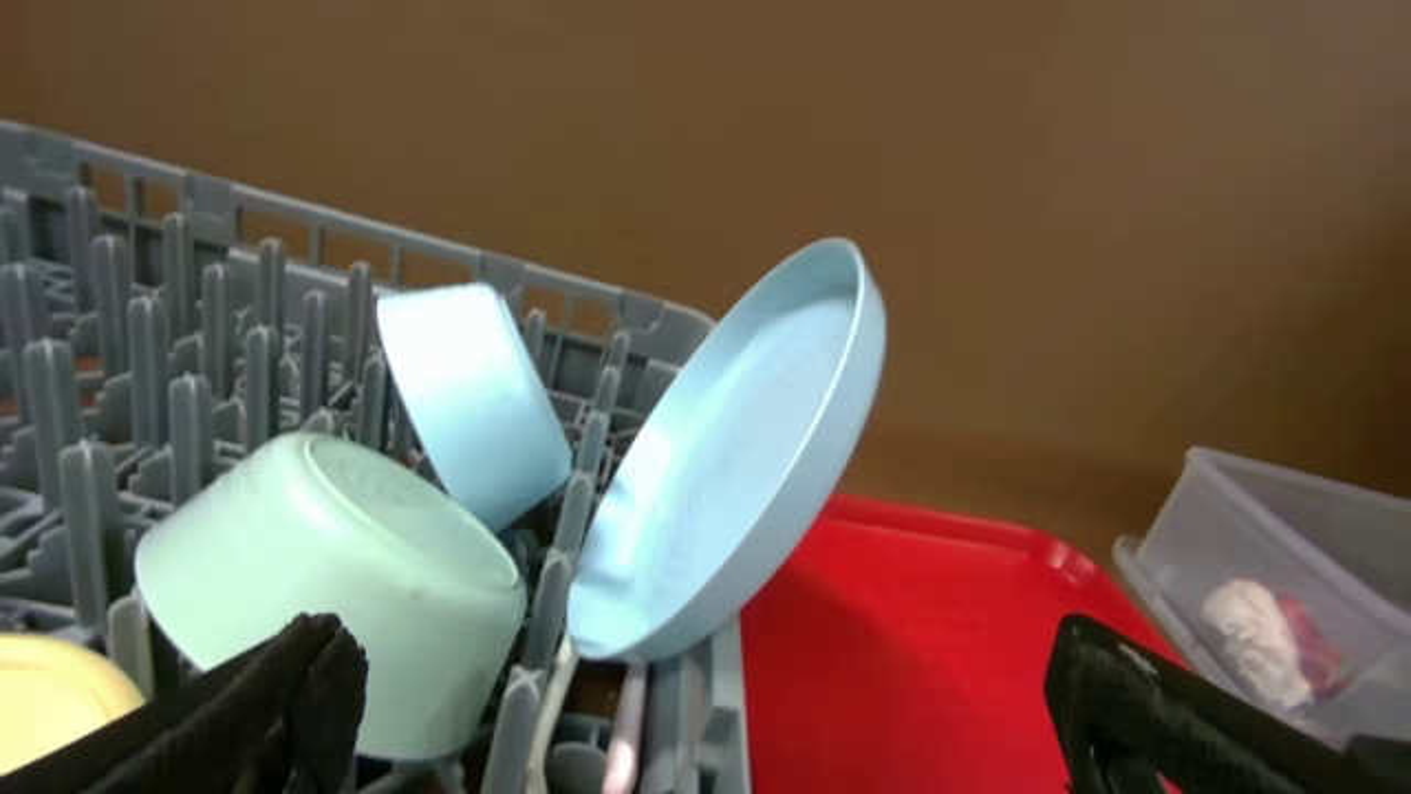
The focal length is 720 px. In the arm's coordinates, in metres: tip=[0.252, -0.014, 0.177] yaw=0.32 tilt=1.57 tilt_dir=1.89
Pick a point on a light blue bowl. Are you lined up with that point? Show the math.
Light blue bowl: at (746, 440)
Going straight down, the gripper lands: below the image
Error right in the image ≈ 0.040 m
Error up in the image ≈ 0.198 m
Image right, in the arm's axes = (cos(yaw), sin(yaw)) = (cos(0.32), sin(0.32)) = (0.949, 0.315)
Image up, in the arm's axes = (-sin(yaw), cos(yaw)) = (-0.315, 0.949)
Move = error right · image right + error up · image up = 0.040 · (0.949, 0.315) + 0.198 · (-0.315, 0.949) = (-0.024, 0.201) m
Goal = tip + move = (0.252, -0.014) + (-0.024, 0.201) = (0.228, 0.187) m
Distance to move = √((-0.024)² + 0.201²) = 0.202 m
Lined up (within 0.02 m)? 0.202 ≥ 0.02, so no
